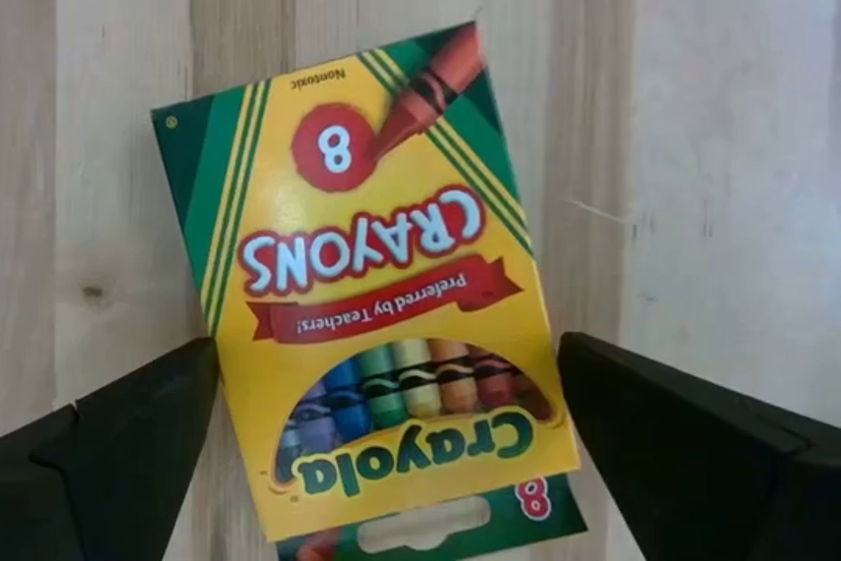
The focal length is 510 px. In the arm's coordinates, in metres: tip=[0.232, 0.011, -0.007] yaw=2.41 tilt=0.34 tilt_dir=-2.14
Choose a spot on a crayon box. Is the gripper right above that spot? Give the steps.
Crayon box: pixel (377, 296)
Spot straight below the gripper: (400, 363)
Error right in the picture ~ -0.004 m
Error up in the picture ~ 0.015 m
Picture right, in the arm's axes = (cos(yaw), sin(yaw)) = (cos(2.41), sin(2.41)) = (-0.744, 0.668)
Picture up, in the arm's axes = (-sin(yaw), cos(yaw)) = (-0.668, -0.744)
Move = error right * picture right + error up * picture up = -0.004 * (-0.744, 0.668) + 0.015 * (-0.668, -0.744) = (-0.007, -0.014) m
Target = tip + move = (0.232, 0.011) + (-0.007, -0.014) = (0.225, -0.003) m
Length of the move = sqrt((-0.007)**2 + (-0.014)**2) = 0.016 m
Lined up (within 0.02 m)? 0.016 < 0.02, so yes
